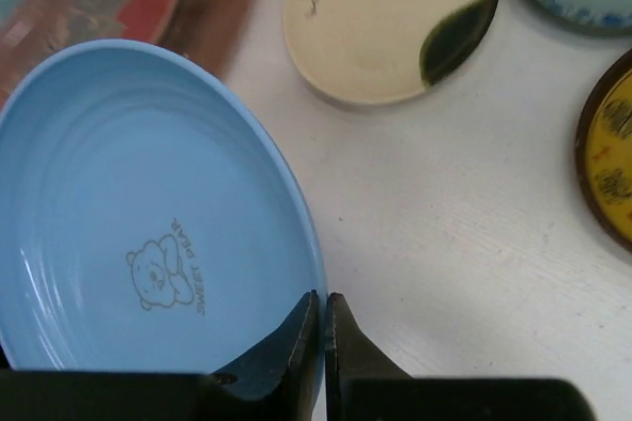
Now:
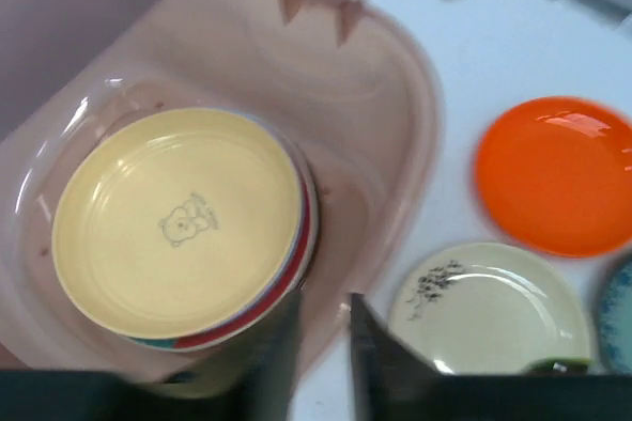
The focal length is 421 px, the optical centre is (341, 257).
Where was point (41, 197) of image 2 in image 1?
out of view
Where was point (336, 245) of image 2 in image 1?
out of view
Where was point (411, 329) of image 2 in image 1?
[308, 27]
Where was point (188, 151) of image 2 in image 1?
out of view
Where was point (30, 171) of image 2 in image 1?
out of view
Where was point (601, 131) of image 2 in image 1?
out of view
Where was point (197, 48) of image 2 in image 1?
out of view
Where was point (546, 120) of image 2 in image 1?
out of view
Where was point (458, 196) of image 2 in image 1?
out of view
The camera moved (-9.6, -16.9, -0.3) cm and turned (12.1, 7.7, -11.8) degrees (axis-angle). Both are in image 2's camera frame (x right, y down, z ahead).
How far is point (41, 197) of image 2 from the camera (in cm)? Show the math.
Same point in image 1: out of view, so can't triangulate
Estimated depth ≈ 42.4 cm
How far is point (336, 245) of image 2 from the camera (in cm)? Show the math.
Same point in image 1: out of view, so can't triangulate
Estimated depth ≈ 37.5 cm
